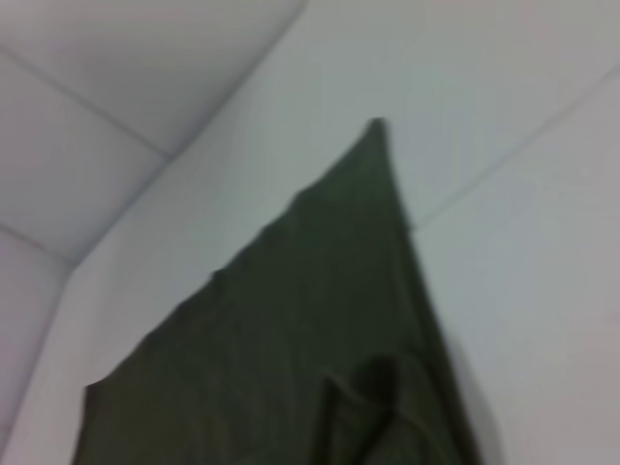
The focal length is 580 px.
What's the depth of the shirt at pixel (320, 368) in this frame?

about 40.6cm

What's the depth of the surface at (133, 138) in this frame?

about 104.8cm

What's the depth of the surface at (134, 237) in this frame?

about 100.9cm

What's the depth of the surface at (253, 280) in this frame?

about 55.8cm

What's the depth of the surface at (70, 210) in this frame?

about 116.9cm

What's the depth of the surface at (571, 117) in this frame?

about 34.3cm

